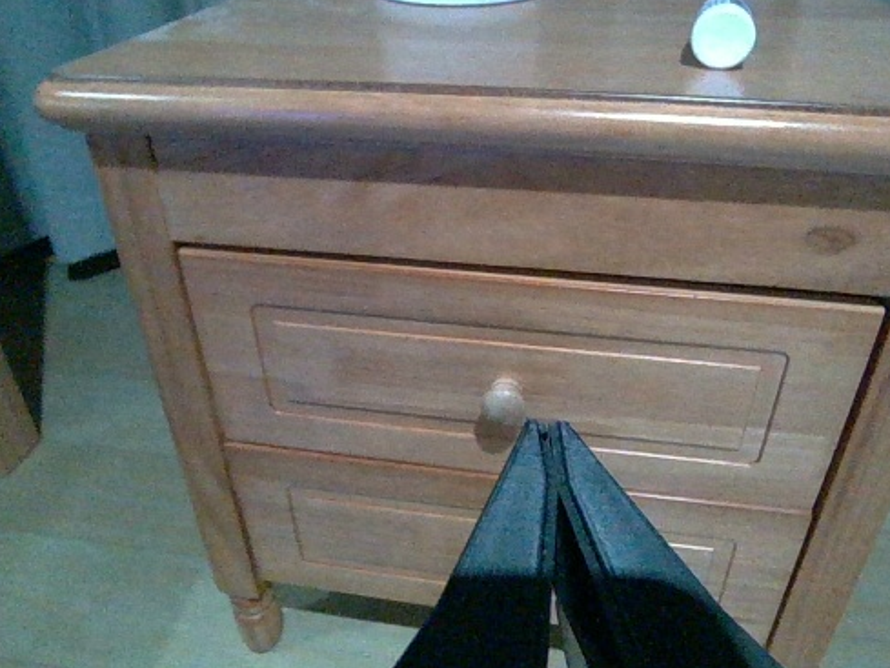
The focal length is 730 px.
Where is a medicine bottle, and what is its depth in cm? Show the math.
Position in the image: (723, 31)
Edge pixels: (692, 30), (756, 30)
Size in pixels = 756 - 692 = 64 px
Actual size ≈ 3.0 cm
Depth = focal length * actual size / size in pixels = 730 * 3.0 / 64 = 34.2 cm
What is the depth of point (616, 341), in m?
0.388
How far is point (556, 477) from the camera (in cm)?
8.5
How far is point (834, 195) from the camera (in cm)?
32.8
